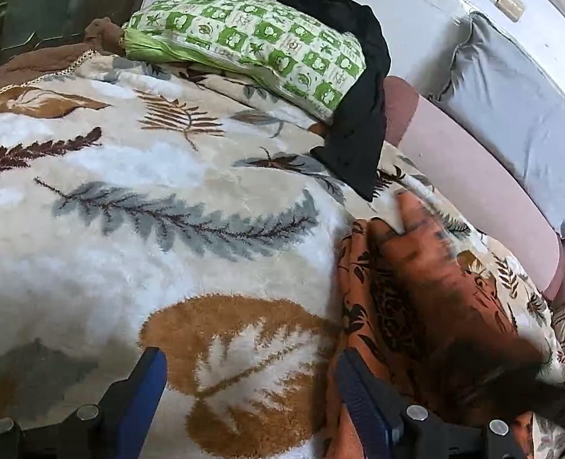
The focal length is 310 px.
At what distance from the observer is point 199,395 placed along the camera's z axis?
0.452ft

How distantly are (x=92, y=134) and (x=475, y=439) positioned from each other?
358mm

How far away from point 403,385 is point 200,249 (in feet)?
0.593

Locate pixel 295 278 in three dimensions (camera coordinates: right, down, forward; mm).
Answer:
(11, 38, 241)

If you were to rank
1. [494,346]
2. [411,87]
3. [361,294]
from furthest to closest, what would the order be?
[411,87] > [361,294] > [494,346]

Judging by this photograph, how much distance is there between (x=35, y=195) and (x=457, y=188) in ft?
2.460

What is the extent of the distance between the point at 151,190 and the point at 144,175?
0.87 inches

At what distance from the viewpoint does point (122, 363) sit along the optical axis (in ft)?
0.423

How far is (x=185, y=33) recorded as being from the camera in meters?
0.411

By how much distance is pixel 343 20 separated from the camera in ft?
1.779

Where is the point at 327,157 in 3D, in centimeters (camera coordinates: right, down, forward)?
(6.9, -11.0, 45.0)

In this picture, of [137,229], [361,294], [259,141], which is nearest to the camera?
[137,229]

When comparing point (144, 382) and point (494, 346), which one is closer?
point (144, 382)

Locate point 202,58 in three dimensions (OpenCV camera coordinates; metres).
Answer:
(-0.126, -0.295, 0.449)

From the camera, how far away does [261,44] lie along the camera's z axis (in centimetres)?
44.2

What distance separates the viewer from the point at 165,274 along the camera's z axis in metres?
0.184

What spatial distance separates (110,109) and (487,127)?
0.844 m

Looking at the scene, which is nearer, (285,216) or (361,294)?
(361,294)

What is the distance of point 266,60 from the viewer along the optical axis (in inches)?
18.01

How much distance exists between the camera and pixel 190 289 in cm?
18.5

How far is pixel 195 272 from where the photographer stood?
19.8 centimetres

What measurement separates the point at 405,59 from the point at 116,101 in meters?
0.801

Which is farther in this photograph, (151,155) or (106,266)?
(151,155)
